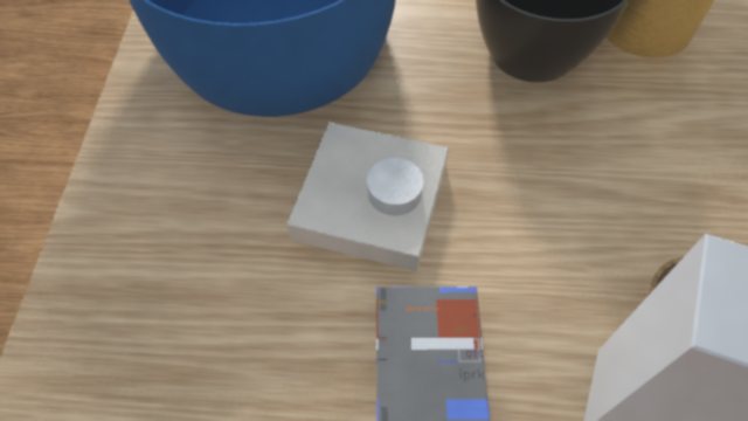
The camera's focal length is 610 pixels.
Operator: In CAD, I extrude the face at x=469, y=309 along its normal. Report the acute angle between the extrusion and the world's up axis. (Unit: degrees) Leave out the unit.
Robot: 0
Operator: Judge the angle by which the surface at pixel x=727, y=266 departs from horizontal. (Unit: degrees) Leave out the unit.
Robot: 0
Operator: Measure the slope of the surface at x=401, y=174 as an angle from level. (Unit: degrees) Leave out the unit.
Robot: 0
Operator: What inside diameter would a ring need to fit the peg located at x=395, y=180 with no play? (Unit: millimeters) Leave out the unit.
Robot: 30
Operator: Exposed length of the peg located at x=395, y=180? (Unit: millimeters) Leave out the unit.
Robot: 11
